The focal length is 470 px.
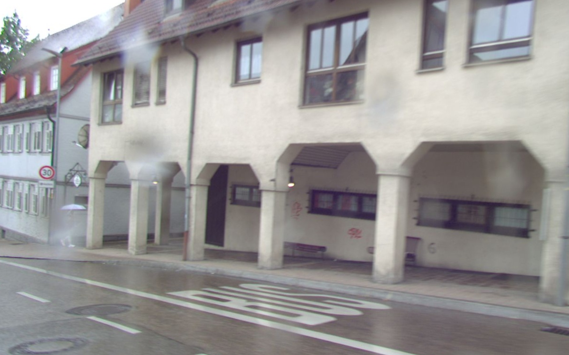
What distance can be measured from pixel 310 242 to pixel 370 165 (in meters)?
3.23

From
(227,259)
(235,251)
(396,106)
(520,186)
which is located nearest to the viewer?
(396,106)

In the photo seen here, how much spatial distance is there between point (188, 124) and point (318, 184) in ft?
14.3

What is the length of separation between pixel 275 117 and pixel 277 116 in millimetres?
86

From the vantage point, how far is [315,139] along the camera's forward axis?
11.1m

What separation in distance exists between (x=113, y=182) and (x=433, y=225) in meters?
16.8

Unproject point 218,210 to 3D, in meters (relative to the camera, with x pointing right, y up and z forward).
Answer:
(-2.49, -1.24, 18.53)

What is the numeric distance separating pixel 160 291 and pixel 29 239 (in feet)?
25.4

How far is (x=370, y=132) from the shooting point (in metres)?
9.95

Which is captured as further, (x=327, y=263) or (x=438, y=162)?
(x=327, y=263)

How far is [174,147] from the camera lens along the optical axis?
15282mm

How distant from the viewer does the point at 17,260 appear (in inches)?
695

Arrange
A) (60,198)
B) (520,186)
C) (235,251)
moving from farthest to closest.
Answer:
(60,198), (235,251), (520,186)

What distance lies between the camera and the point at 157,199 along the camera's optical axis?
71.4 ft

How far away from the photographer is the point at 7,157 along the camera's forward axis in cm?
2704

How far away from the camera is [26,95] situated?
88.9 feet

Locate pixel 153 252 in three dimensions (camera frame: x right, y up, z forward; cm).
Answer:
(-495, -280, 1851)

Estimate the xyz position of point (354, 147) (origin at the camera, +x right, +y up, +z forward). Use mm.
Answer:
(1861, 774, 12325)

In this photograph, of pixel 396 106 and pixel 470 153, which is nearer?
pixel 396 106

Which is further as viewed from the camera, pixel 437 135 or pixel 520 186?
pixel 520 186

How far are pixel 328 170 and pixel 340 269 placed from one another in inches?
147

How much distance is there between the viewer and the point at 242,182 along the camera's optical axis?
17.6 metres

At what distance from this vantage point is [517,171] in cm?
1053
